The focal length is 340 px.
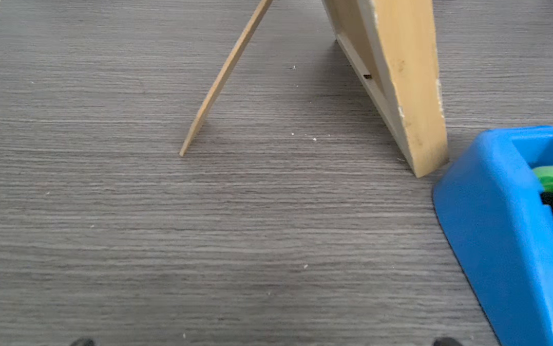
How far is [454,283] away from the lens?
0.179m

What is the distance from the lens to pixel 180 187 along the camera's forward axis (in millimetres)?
201

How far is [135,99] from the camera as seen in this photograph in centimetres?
24.8

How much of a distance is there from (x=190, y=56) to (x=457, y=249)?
23.4 centimetres

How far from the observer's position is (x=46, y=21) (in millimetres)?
316

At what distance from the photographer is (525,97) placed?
27.7 cm

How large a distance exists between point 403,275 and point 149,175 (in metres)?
0.152

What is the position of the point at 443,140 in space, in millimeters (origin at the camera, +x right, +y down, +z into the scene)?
(91, -17, 196)

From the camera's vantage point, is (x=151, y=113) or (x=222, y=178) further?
(x=151, y=113)

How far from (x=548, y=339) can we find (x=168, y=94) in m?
0.245

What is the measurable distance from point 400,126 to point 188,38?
0.207m

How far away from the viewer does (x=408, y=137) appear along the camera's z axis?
18.4cm

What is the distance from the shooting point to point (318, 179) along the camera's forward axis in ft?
0.697

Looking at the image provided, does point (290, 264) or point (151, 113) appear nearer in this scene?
point (290, 264)

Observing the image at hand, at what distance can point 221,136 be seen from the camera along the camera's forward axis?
0.750 ft

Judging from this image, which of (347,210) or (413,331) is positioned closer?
(413,331)

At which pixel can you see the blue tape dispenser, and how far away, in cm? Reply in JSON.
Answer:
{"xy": [530, 296], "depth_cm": 14.6}

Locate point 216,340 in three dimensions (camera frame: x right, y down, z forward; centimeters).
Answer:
(-2.7, 7.0, 15.3)
